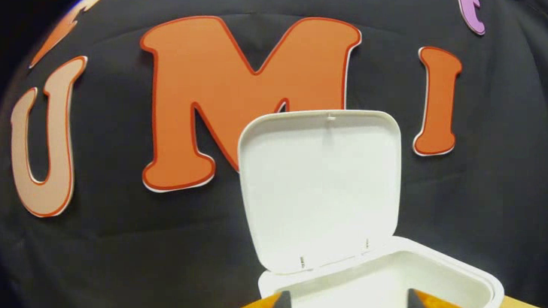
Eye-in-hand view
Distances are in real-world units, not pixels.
The estimated distance from the point at (x=527, y=139) to the point at (x=162, y=107) is 78.6 cm.
Depth-wise, of the point at (x=227, y=181) and the point at (x=370, y=216), the nearer is the point at (x=370, y=216).
The point at (x=405, y=275) sits 26.1 cm from the camera.
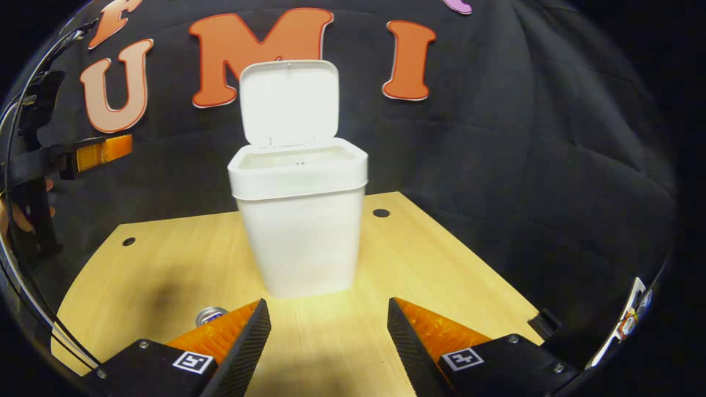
The estimated distance from the point at (x=207, y=238) to the point at (x=455, y=293) is 61.9 cm.
Depth-wise, of the point at (x=412, y=300) and the point at (x=470, y=355), the nearer is the point at (x=470, y=355).
The point at (x=224, y=171) sits 57.5 cm from the camera.
